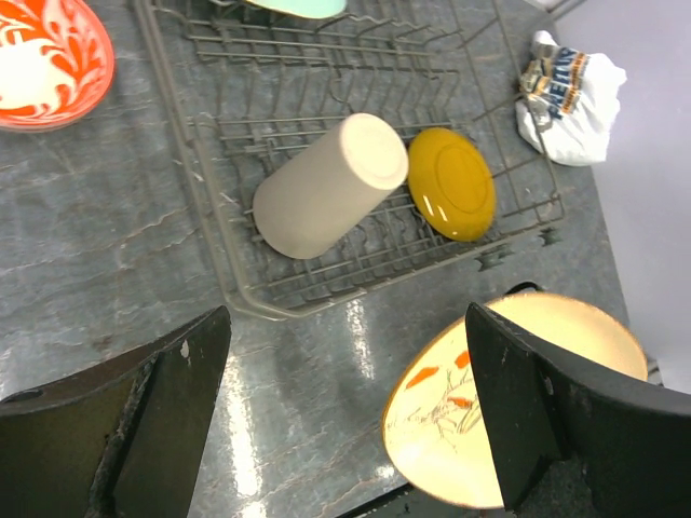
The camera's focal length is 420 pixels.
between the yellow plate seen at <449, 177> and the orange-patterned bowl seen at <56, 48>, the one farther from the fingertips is the yellow plate.
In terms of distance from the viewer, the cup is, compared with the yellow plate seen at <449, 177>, closer.
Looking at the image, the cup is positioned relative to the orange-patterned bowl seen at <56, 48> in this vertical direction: down.
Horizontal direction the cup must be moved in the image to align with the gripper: right.
